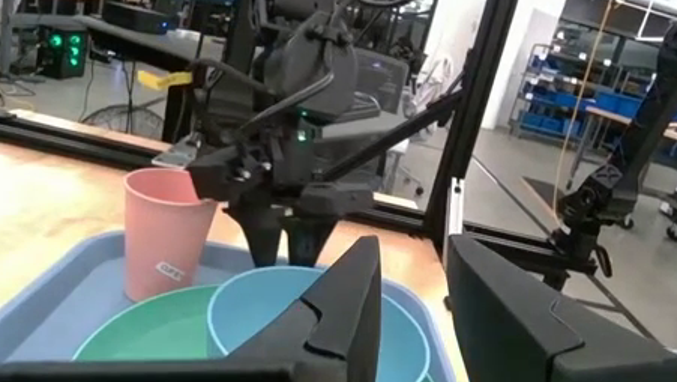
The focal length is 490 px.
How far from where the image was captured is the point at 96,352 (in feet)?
1.103

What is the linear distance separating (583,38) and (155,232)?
6.446 meters

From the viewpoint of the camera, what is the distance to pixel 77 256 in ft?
1.494

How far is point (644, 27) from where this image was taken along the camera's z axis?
5486mm

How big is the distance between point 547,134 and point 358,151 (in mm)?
5849

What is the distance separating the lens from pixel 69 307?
41.7 cm

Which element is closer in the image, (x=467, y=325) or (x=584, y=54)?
(x=467, y=325)

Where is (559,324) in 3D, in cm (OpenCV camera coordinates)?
(3.0, 1.8, 6.5)

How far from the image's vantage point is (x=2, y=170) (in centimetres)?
64.2

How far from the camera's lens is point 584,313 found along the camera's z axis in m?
0.069

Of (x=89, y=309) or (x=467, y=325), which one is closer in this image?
(x=467, y=325)

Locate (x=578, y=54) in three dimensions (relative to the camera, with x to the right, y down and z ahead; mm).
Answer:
(2969, -1677, 5747)

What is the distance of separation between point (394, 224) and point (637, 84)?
618.9 cm

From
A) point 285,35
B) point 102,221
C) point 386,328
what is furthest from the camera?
point 102,221

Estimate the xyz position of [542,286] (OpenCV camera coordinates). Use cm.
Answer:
(3.3, 1.5, 7.8)

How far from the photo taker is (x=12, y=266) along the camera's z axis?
0.456m

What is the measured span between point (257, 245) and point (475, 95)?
0.430 metres

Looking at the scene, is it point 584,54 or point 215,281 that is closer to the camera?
point 215,281

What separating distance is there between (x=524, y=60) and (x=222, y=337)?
6183 mm

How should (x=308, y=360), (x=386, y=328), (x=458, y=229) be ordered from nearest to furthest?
(x=308, y=360), (x=386, y=328), (x=458, y=229)

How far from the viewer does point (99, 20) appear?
1.296m

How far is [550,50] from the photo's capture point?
5720mm

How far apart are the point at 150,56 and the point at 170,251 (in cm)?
90.4
